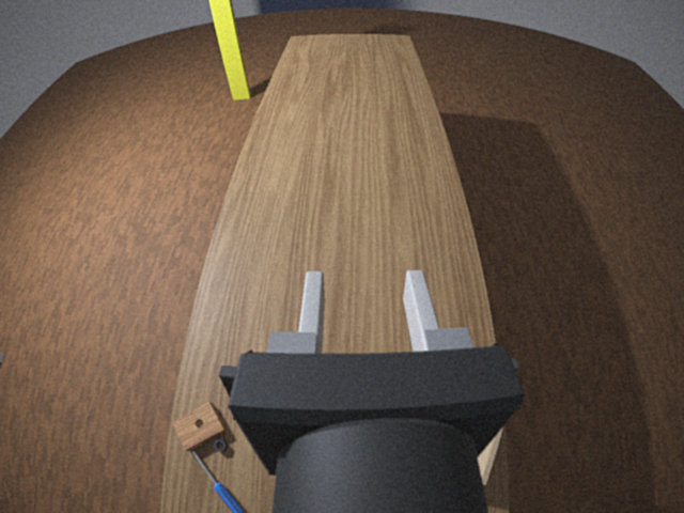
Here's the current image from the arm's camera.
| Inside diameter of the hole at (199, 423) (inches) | 0.6 |
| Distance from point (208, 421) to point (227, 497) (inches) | 5.0 |
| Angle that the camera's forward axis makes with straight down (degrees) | 34 |
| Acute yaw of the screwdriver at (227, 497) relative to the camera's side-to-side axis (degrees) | 47 |
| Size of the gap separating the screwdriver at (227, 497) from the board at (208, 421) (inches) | 0.2 |
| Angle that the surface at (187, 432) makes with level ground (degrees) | 0 |
